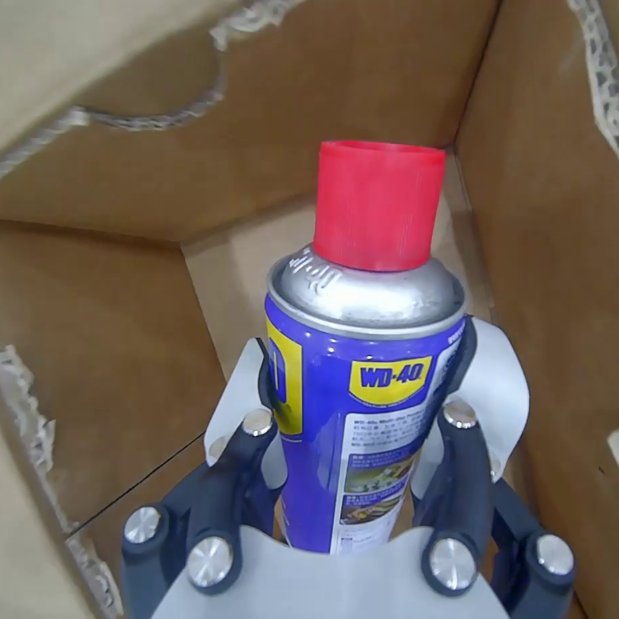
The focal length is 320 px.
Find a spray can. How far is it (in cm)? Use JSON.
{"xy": [364, 316], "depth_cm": 8.3}
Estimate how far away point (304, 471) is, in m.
0.113
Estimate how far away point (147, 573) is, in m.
0.060
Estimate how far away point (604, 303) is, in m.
0.093
